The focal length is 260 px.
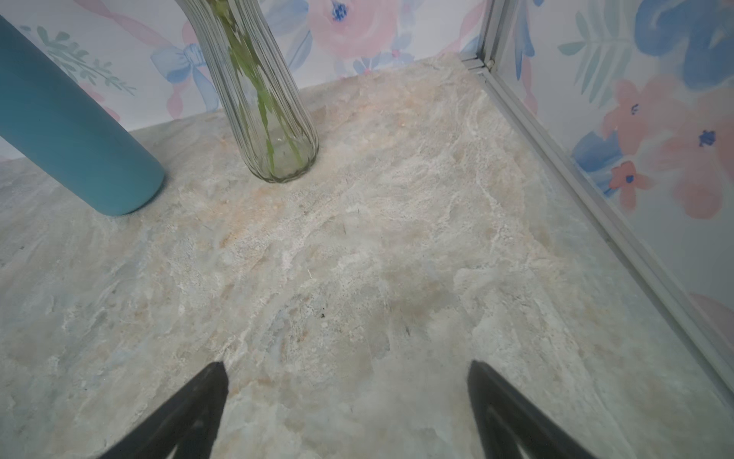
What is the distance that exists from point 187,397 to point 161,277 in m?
0.282

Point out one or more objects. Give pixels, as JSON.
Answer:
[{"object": "glass vase", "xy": [270, 100]}]

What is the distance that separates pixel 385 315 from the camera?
23.7 centimetres

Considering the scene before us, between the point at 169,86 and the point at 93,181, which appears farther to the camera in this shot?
the point at 169,86

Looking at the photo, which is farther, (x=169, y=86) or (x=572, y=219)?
(x=169, y=86)

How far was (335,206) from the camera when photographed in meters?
0.315

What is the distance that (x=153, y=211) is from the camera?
36.3 cm

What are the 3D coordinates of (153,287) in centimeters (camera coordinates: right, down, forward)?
(-22.1, 6.3, 29.5)

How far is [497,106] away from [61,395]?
60.3 centimetres

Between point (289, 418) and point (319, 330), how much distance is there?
0.066 meters

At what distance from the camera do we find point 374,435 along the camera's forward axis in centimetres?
19.3

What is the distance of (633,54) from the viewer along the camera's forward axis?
259 mm

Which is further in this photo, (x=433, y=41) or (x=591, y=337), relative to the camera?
(x=433, y=41)

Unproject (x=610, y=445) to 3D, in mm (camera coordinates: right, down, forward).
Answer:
(174, 134, 170)

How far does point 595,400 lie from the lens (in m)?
0.182

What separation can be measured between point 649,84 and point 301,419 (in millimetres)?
429

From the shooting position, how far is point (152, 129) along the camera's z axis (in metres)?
0.478

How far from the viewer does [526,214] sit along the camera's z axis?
26.7 centimetres
